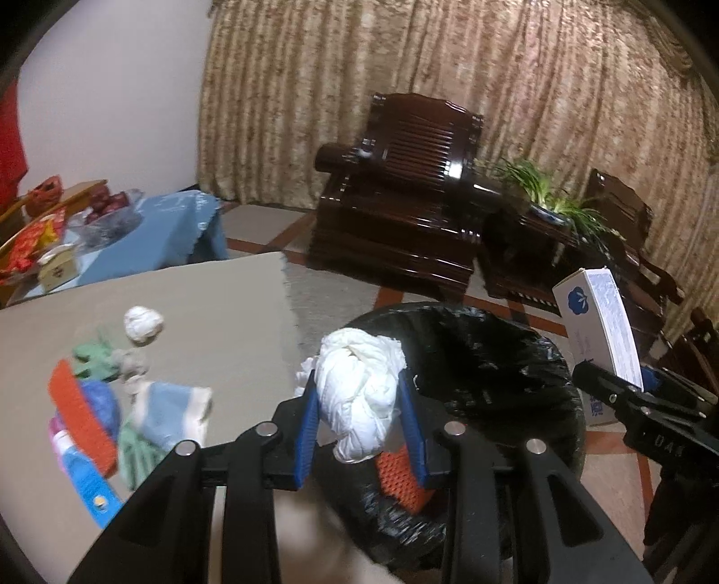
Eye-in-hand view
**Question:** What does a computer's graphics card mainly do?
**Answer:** It processes and produces the images shown on the screen.

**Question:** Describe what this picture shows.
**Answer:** A gripper holds a crumpled white bundle over a bin lined with a black bag, beside a table with colorful items, while a second gripper at the right is by a white box and dark wooden furniture stands in front of patterned curtains.

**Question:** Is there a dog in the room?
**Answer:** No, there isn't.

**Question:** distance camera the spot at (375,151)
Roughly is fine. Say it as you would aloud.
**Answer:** Five feet

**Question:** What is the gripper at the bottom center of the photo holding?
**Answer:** A crumpled white bundle

